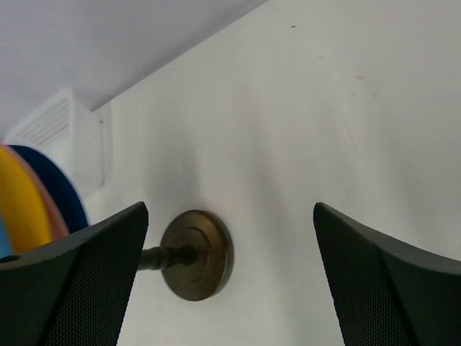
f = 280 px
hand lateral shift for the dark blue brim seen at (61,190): left by 136 mm
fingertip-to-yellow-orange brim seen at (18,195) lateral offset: left by 149 mm
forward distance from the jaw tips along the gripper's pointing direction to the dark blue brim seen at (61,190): 50 mm
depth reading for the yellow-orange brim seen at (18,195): 194 mm
